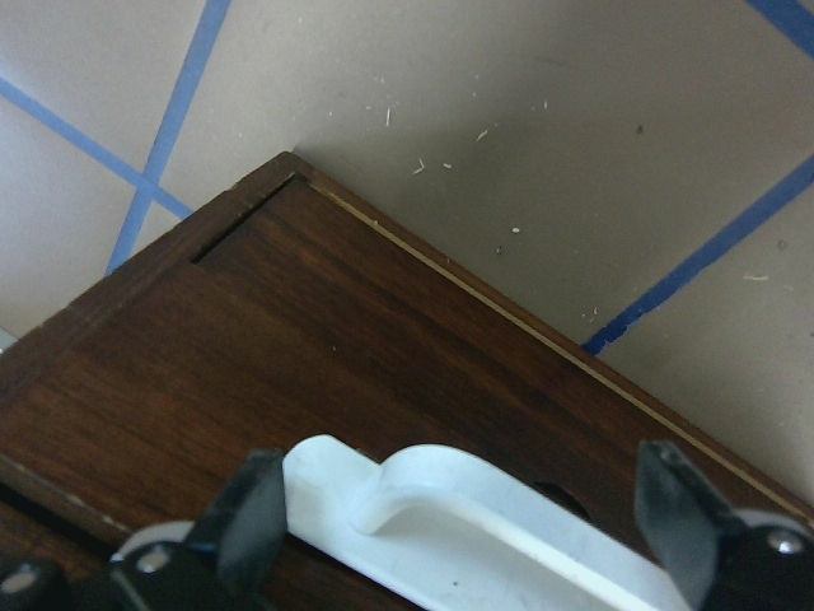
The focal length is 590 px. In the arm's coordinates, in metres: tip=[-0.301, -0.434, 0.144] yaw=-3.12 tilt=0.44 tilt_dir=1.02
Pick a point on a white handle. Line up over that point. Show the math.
White handle: at (483, 522)
Spot straight below the gripper: (459, 448)
Offset right in the picture ≈ 0.010 m
Offset up in the picture ≈ -0.003 m
Picture right, in the arm's axes = (cos(yaw), sin(yaw)) = (cos(-3.12), sin(-3.12)) = (-1.000, -0.022)
Picture up, in the arm's axes = (-sin(yaw), cos(yaw)) = (0.022, -1.000)
Move = offset right × picture right + offset up × picture up = 0.010 × (-1.000, -0.022) + (-0.003) × (0.022, -1.000) = (-0.010, 0.003) m
Goal = tip + move = (-0.301, -0.434) + (-0.010, 0.003) = (-0.311, -0.431) m
Length of the move = √((-0.010)² + 0.003²) = 0.010 m
Lined up before the move (within 0.02 m)? 0.010 < 0.02, so yes
